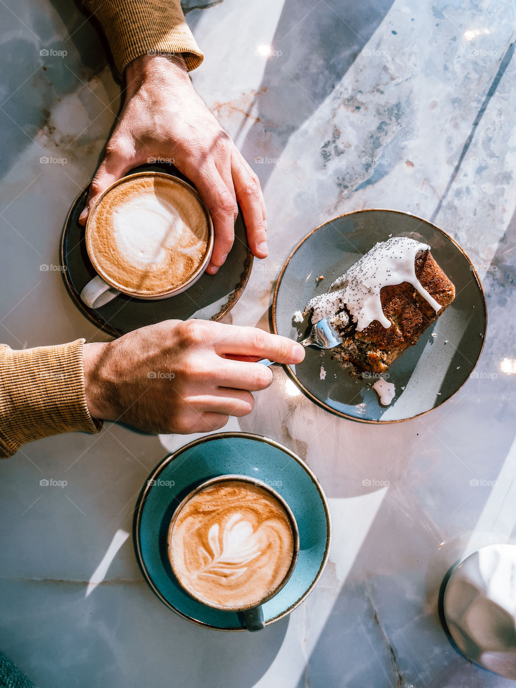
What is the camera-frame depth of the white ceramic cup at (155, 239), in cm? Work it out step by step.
Edges: (147, 170), (148, 300)
Physical size across the line of sight ≈ 9.7 cm
Size in pixels = √((148 - 147)² + (300 - 170)²) = 130 px
Focal length ≈ 840 px
Depth = focal length × physical size / size in pixels = 840 × 9.7 / 130 = 62.7 cm
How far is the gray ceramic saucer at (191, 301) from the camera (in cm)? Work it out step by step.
Edges: (60, 261), (253, 261)
Physical size across the line of sight ≈ 15.1 cm
Size in pixels = 253 - 60 = 193 px
Depth = focal length × physical size / size in pixels = 840 × 15.1 / 193 = 65.7 cm
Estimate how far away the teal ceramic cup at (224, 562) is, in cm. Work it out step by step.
Edges: (176, 509), (289, 577)
Physical size across the line of sight ≈ 9.8 cm
Size in pixels = √((289 - 176)² + (577 - 509)²) = 132 px
Depth = focal length × physical size / size in pixels = 840 × 9.8 / 132 = 62.4 cm
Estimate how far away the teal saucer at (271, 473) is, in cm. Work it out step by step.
Edges: (133, 530), (331, 530)
Physical size across the line of sight ≈ 15.6 cm
Size in pixels = 331 - 133 = 198 px
Depth = focal length × physical size / size in pixels = 840 × 15.6 / 198 = 66.2 cm
